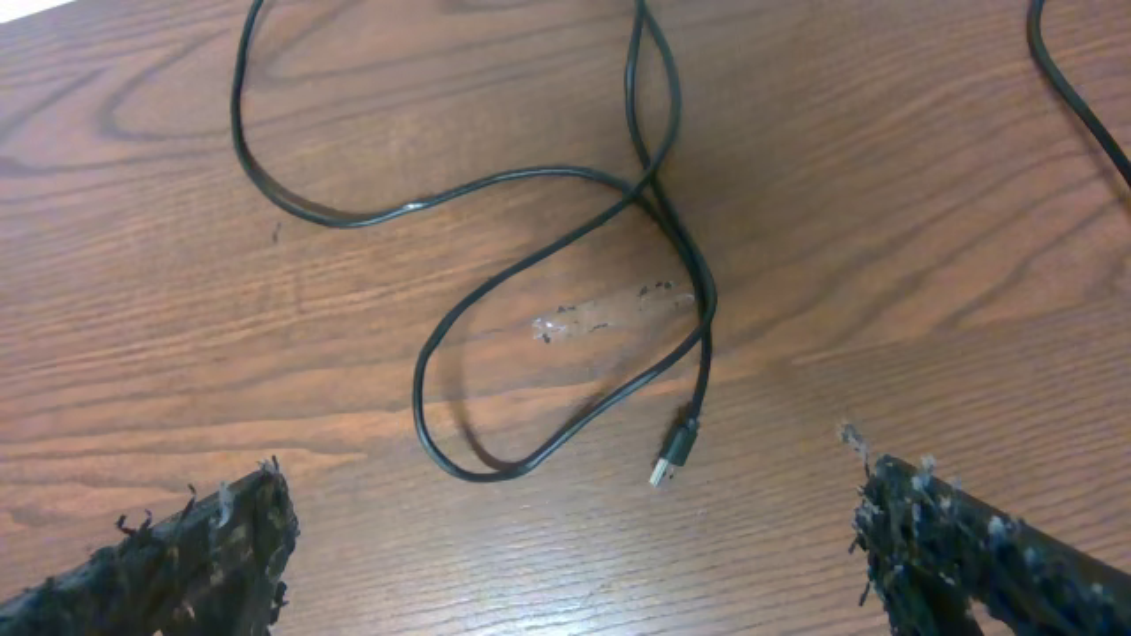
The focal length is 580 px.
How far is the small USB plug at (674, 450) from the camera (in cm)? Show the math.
Physical span ~ 3.5 cm
Endpoints: (657, 486), (691, 418)
Span in pixels = sqrt((691 - 657)**2 + (486 - 418)**2) = 76 px
Distance = focal length * physical span / span in pixels = 580 * 3.5 / 76 = 26.7 cm
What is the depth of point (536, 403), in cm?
28.5
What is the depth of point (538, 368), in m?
0.29
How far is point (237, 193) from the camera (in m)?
0.34
